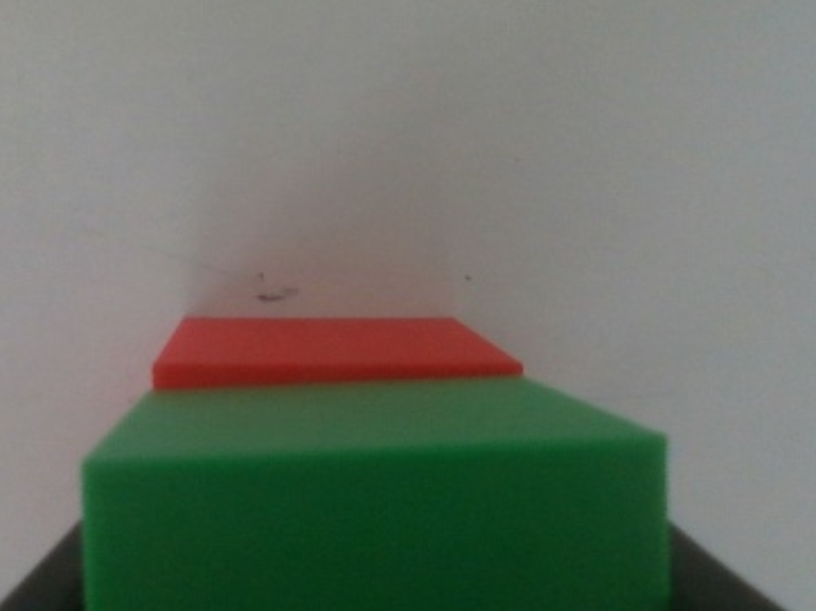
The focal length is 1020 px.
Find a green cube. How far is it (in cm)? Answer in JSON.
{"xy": [375, 546], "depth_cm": 9.6}
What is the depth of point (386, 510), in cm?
9.6
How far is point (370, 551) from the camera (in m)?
0.10
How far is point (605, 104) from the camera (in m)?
0.18
